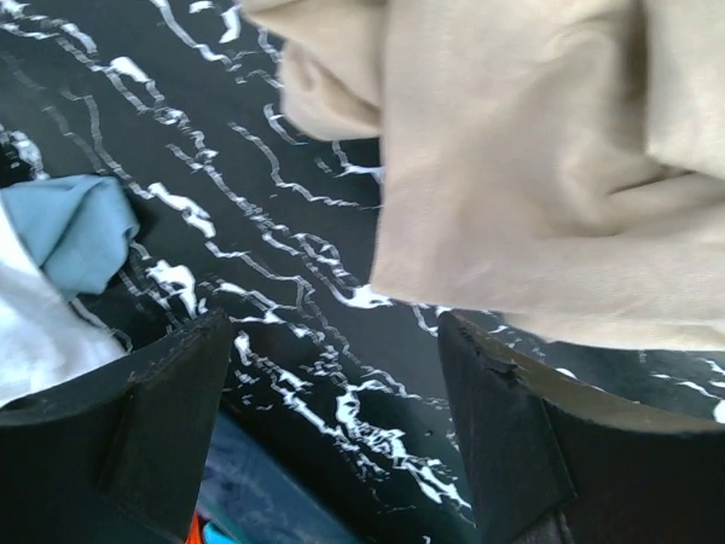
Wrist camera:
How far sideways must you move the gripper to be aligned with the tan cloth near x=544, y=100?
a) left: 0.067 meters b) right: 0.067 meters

b)

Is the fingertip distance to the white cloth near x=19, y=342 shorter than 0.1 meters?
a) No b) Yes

a)

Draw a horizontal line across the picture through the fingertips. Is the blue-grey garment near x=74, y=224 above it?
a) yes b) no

a)

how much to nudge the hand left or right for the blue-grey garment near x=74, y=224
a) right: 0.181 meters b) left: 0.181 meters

b)

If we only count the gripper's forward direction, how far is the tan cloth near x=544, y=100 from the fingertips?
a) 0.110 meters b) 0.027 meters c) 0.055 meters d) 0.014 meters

c)

